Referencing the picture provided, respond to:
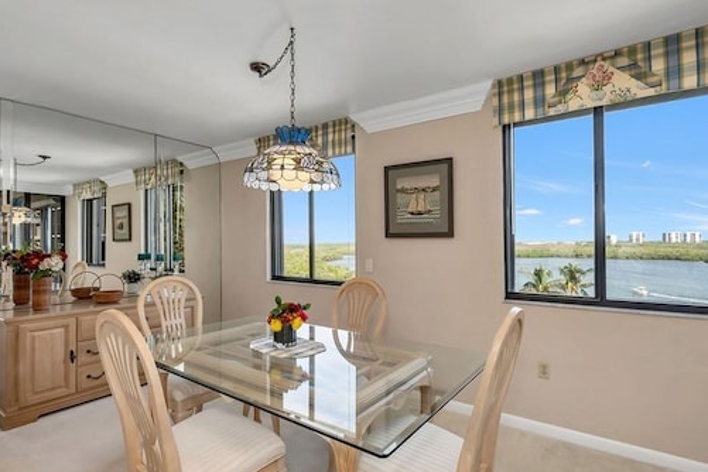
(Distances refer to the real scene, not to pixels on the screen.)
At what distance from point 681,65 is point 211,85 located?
2.89m

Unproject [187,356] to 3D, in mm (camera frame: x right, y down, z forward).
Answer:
(-861, 627, 1943)

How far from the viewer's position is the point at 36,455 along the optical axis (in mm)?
2222

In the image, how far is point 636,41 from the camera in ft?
7.06

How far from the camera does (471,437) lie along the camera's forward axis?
1.19 m

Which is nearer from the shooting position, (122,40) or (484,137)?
(122,40)

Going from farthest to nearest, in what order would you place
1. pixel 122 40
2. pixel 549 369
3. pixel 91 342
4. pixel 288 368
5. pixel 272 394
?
pixel 91 342 → pixel 549 369 → pixel 122 40 → pixel 288 368 → pixel 272 394

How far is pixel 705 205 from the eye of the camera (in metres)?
2.10

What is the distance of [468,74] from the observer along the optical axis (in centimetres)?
255

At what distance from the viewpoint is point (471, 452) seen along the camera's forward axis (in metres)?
1.18

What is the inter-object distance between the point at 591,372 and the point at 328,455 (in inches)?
66.9

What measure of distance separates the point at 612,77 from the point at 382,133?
1653mm

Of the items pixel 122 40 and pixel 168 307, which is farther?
pixel 168 307

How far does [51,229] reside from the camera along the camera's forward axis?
10.3 ft

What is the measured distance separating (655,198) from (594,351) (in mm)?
997

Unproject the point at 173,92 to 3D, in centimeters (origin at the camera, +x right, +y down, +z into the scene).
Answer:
(-134, -107, 284)

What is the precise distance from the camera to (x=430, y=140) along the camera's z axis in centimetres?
302

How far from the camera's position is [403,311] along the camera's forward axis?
122 inches

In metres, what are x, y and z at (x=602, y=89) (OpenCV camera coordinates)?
(1.51, -0.88, 2.28)

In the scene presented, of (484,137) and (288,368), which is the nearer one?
(288,368)

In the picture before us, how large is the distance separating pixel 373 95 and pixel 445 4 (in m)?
1.14

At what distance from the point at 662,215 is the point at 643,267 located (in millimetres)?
327

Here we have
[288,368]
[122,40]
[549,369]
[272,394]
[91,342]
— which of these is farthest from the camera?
[91,342]
